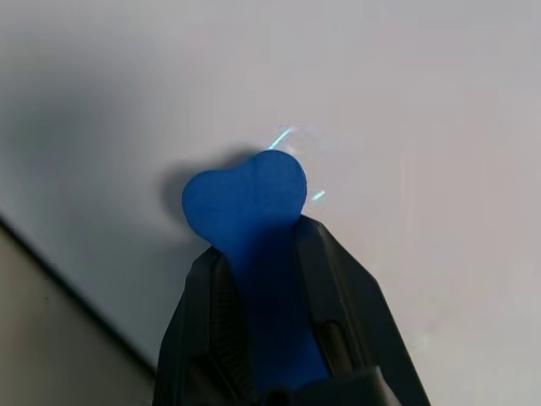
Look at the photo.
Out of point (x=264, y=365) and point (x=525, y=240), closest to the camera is point (x=264, y=365).
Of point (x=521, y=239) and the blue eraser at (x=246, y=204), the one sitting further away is point (x=521, y=239).
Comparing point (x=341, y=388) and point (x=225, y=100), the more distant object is point (x=225, y=100).
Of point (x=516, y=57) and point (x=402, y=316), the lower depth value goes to point (x=516, y=57).
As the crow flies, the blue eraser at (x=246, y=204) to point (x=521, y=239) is 107 mm.
